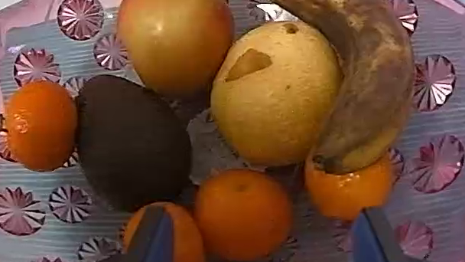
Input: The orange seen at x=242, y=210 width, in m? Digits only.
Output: 0.042
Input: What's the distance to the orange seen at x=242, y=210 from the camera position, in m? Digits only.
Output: 0.197
